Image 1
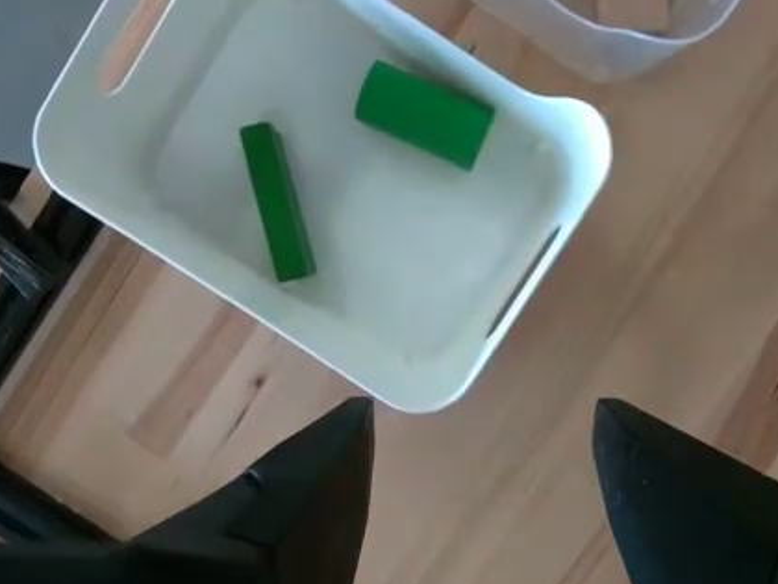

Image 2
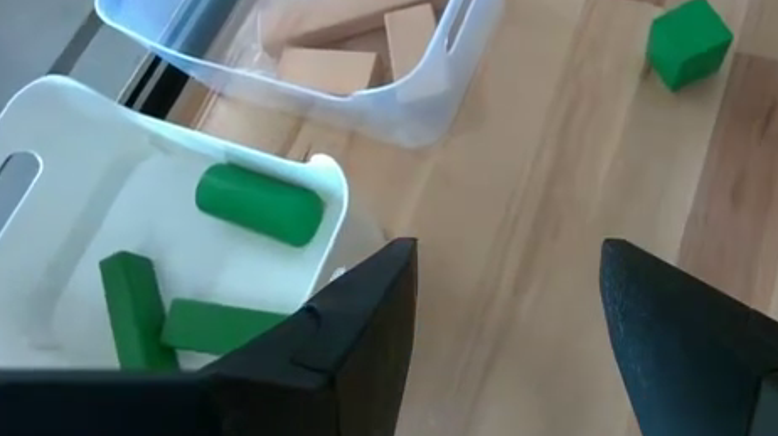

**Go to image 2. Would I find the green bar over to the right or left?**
Left

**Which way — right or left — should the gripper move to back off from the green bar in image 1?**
Right

